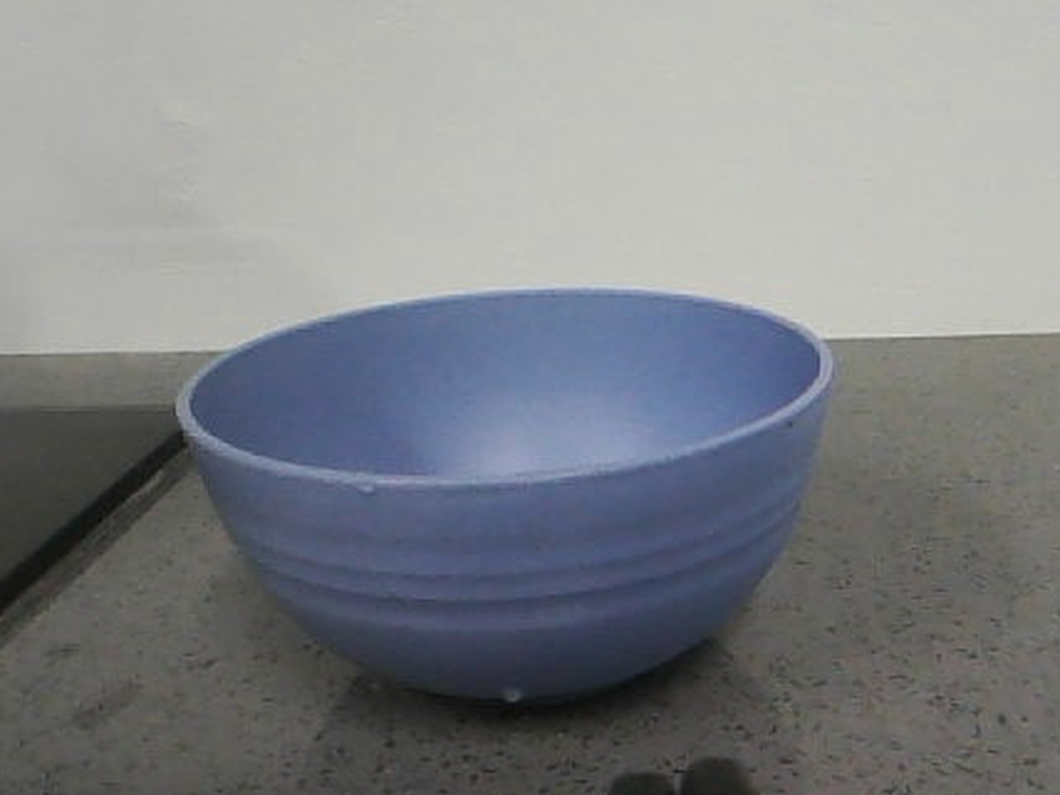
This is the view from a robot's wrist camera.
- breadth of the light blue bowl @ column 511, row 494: 123 millimetres
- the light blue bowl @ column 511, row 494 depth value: 218 millimetres
